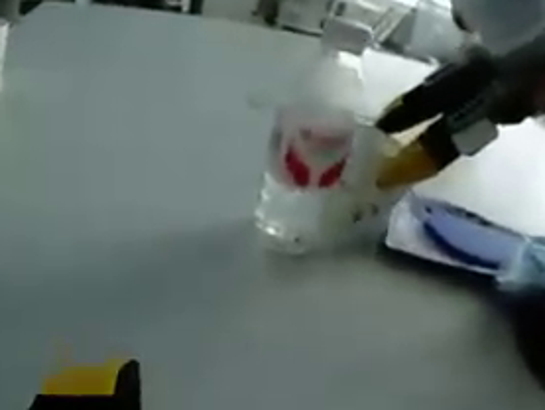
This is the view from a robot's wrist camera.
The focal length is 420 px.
Looking from the camera, how much further away is point (469,107) than point (85,357)? Tell me briefly. -> Approximately 5.2 centimetres.
Straight-line distance, point (392,184) to point (101,306)? Tell me briefly. -> roughly 22.4 centimetres
For this image, determine the depth of point (207,219). Tell me briefly. -> It's about 34.3 centimetres away.
